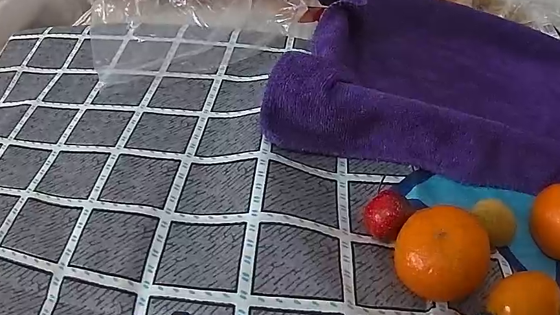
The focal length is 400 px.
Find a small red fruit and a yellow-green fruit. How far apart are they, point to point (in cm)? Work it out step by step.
Small red fruit: pixel (388, 210), depth ~ 17.7 cm
Yellow-green fruit: pixel (492, 213), depth ~ 18.5 cm
Difference across the image ~ 5.4 cm
Depth difference = 18.5 - 17.7 = 0.8 cm
Straight-line distance = sqrt(difference across the image**2 + depth difference**2) = sqrt(5.4**2 + 0.8**2) = 5.5 cm
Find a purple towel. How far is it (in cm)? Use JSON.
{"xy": [460, 93], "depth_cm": 27.7}
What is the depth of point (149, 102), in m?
0.225
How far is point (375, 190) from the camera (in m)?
0.205
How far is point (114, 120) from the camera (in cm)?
21.0
